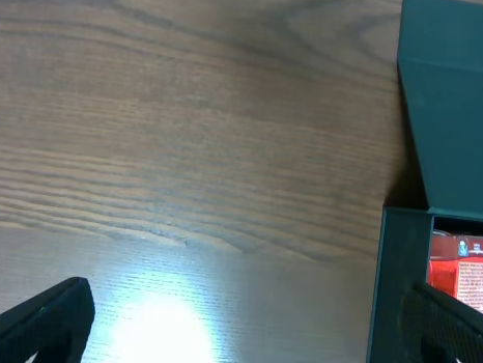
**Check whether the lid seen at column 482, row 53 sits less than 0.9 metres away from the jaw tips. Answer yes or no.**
yes

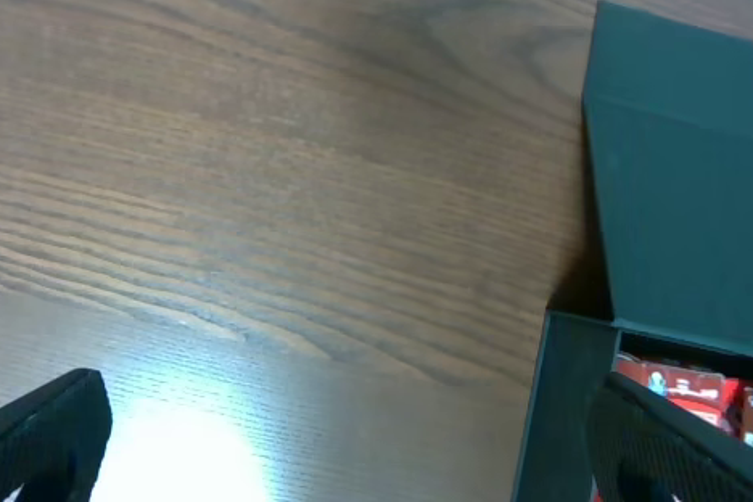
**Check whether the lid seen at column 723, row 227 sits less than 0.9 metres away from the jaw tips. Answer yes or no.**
yes

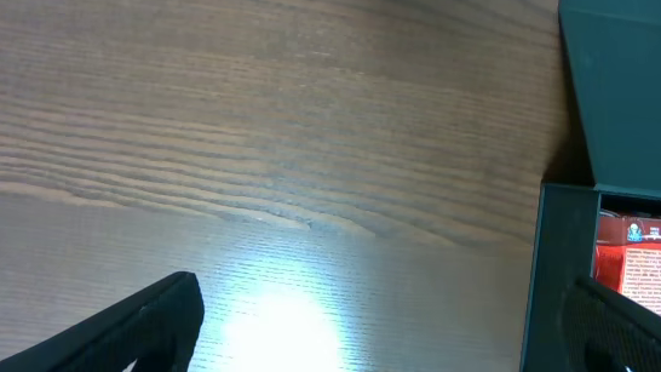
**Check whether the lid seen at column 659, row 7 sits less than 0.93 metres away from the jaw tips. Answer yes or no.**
yes

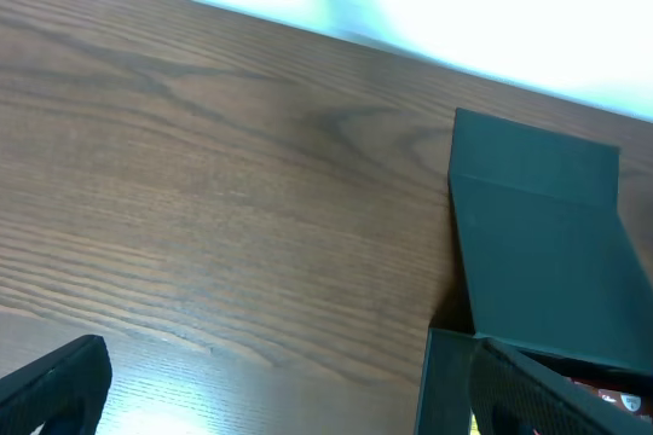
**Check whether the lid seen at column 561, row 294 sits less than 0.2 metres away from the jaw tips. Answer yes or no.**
no

